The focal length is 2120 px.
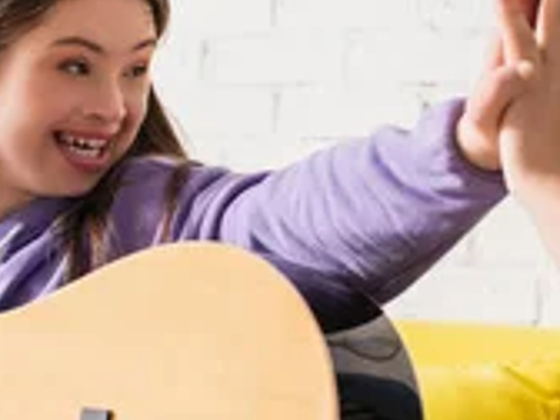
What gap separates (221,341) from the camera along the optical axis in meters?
1.42

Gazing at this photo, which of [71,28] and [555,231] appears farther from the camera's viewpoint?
[71,28]

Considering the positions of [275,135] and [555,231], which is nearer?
[555,231]

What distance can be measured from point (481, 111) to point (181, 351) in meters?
0.34

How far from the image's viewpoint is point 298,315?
137 centimetres

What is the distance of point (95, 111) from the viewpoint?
1.67m

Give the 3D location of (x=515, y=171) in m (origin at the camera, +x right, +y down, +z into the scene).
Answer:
(0.13, -0.02, 1.18)

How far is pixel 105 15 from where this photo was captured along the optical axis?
170cm

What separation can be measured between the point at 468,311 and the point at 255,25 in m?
0.49

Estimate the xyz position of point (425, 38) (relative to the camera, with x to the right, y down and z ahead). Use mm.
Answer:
(182, -216, 2665)

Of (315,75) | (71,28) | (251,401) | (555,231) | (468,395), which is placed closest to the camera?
(555,231)

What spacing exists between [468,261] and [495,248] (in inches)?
1.6

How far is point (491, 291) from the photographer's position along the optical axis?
2639 mm

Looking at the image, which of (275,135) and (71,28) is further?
(275,135)

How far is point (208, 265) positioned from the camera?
4.71 feet

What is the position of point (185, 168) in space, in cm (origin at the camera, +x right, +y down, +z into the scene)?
(-8, -3, 170)

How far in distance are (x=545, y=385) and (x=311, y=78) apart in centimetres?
68

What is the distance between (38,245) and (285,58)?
1147 millimetres

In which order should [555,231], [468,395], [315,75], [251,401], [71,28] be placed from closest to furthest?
[555,231] → [251,401] → [71,28] → [468,395] → [315,75]

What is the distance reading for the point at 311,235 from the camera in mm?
1484

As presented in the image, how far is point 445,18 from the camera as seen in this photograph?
2649 millimetres

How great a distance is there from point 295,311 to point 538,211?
0.26 metres

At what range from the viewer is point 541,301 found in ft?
8.53
